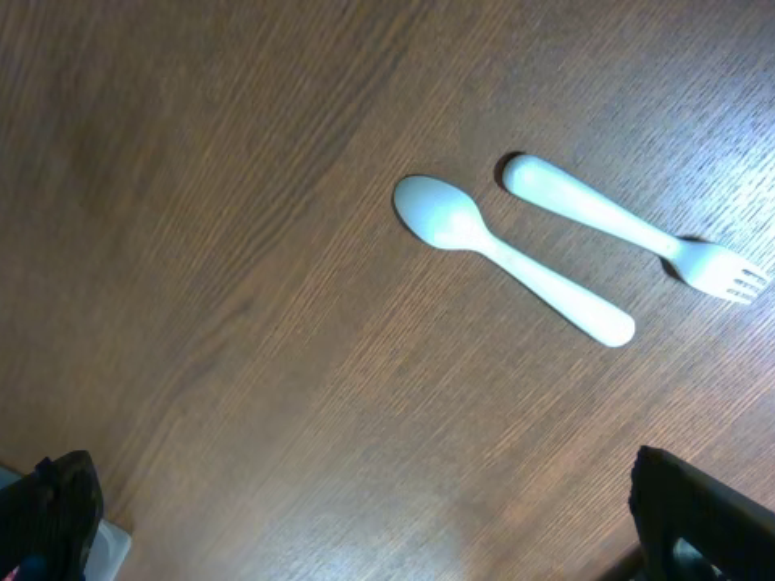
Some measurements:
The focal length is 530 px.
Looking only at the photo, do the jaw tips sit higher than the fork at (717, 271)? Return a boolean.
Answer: False
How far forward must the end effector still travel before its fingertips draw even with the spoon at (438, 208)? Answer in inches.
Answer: 8.0
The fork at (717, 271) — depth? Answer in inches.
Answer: 10.9
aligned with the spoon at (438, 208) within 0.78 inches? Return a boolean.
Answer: False
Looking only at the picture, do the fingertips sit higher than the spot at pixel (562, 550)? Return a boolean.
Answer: True
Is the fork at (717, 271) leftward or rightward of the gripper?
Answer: right
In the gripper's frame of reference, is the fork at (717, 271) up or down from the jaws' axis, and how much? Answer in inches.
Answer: 1.4 down
